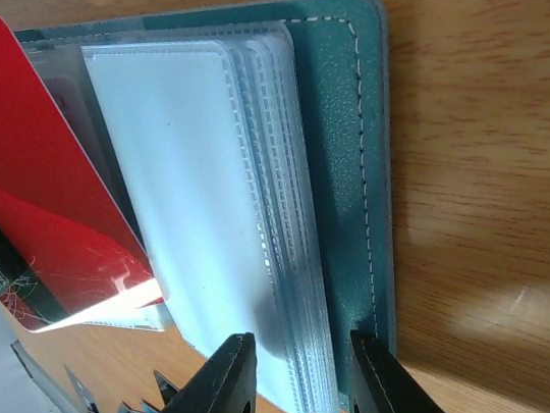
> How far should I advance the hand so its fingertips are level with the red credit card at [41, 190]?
About 1.1 in along the axis.
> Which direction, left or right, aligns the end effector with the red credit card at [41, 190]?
Left.
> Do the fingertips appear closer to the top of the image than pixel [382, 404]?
Yes.
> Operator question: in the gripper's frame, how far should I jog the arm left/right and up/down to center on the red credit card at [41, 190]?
Move the gripper 2.8 in left and 1.2 in up.
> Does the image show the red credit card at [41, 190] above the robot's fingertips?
Yes.
